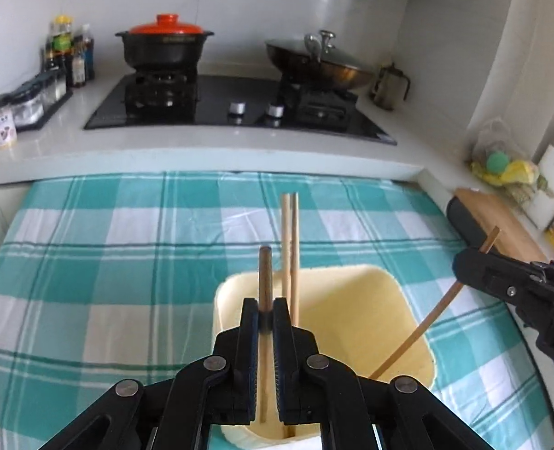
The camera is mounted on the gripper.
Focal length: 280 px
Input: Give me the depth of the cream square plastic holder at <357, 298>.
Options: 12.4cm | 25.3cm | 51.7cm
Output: 25.3cm
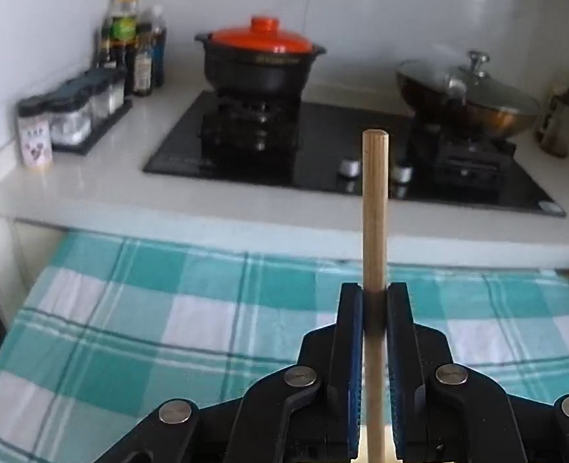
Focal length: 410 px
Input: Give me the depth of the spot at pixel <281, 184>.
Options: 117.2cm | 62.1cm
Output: 62.1cm
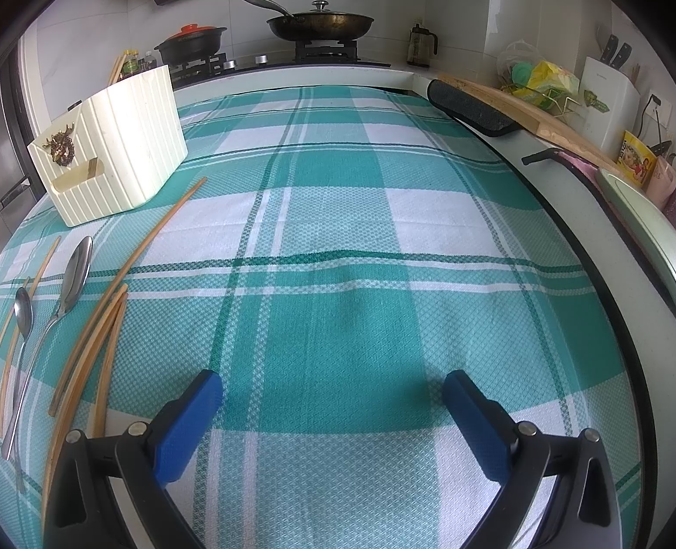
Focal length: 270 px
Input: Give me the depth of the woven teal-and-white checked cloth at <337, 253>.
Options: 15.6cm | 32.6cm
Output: 15.6cm
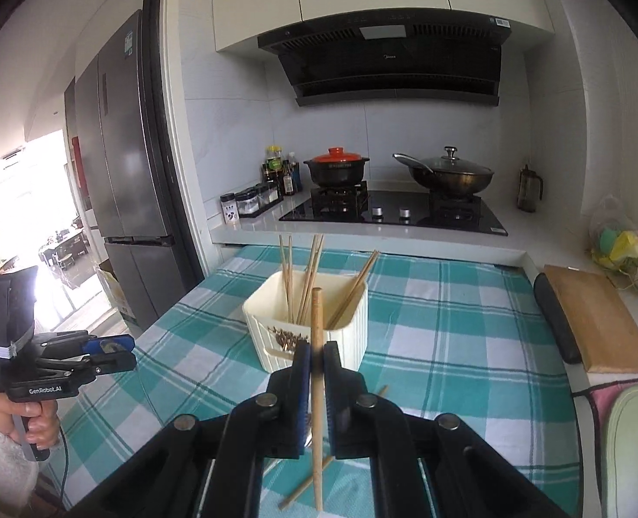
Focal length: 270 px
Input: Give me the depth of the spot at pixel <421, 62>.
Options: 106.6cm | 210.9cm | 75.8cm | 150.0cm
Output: 75.8cm
